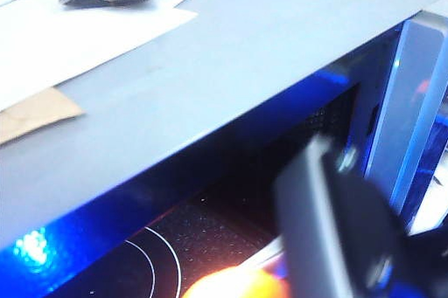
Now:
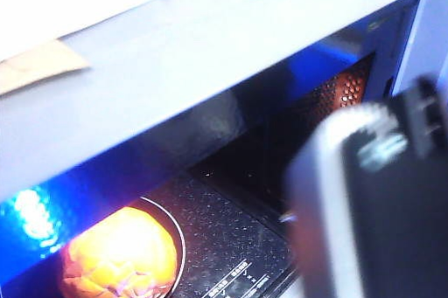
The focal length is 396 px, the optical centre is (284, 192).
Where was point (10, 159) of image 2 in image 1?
[8, 209]
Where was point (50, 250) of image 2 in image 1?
[47, 290]
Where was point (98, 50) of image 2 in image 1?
[92, 96]
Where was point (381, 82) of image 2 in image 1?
[367, 109]
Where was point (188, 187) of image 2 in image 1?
[183, 212]
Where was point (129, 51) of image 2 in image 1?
[121, 97]
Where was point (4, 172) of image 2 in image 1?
[3, 222]
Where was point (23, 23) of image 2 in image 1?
[20, 71]
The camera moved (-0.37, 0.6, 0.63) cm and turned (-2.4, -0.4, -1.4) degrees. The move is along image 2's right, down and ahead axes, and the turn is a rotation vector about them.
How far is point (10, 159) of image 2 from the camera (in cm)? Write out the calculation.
In image 1: (8, 209)
Lens distortion: small
Without the rotation = (8, 209) rotated by (2.4, 0.4, 1.4) degrees = (12, 186)
Shift in y = 186 − 159 = 27 px
Pixels from centre = 186 − 192 = -6 px
Depth = (focal length × move down − pixels from centre × move ahead) / shift = (396 × 0.6 − (-6) × 0.63) / 27 = (237.6 − (-3.78)) / 27 = 241.38 / 27 = 8.9 cm
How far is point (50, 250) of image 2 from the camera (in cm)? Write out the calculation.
In image 1: (47, 290)
Lens distortion: small
Without the rotation = (47, 290) rotated by (2.4, 0.4, 1.4) degrees = (51, 267)
Shift in y = 267 − 250 = 17 px
Pixels from centre = 267 − 192 = 75 px
Depth = (focal length × move down − pixels from centre × move ahead) / shift = (396 × 0.6 − 75 × 0.63) / 17 = (237.6 − 47.25) / 17 = 190.35 / 17 = 11.2 cm
